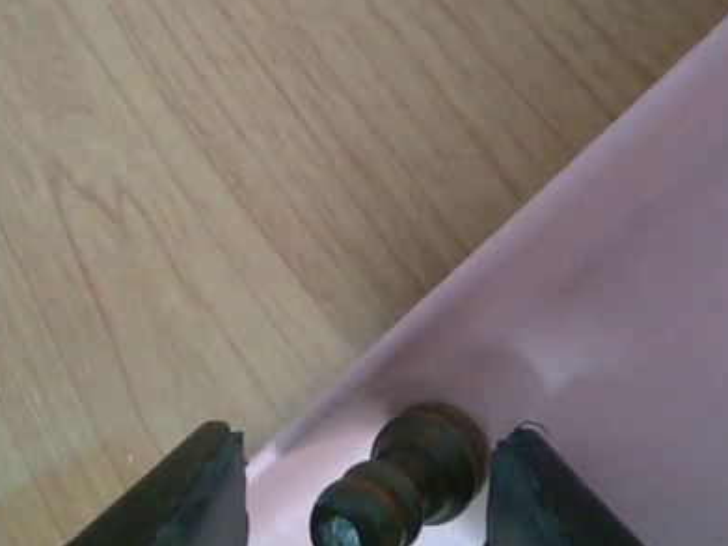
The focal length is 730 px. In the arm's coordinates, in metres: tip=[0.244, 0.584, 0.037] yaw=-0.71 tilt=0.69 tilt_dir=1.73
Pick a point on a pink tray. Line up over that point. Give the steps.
Pink tray: pixel (719, 306)
Spot straight below the gripper: (374, 466)
Error right in the image ≈ 0.039 m
Error up in the image ≈ 0.023 m
Image right, in the arm's axes = (cos(yaw), sin(yaw)) = (cos(-0.71), sin(-0.71)) = (0.758, -0.652)
Image up, in the arm's axes = (-sin(yaw), cos(yaw)) = (0.652, 0.758)
Move = error right × image right + error up × image up = 0.039 × (0.758, -0.652) + 0.023 × (0.652, 0.758) = (0.045, -0.008) m
New position = tip + move = (0.244, 0.584) + (0.045, -0.008) = (0.289, 0.576) m
Length of the move = √(0.045² + (-0.008)²) = 0.046 m
Lined up before moving (within 0.02 m)? 0.046 ≥ 0.02, so no
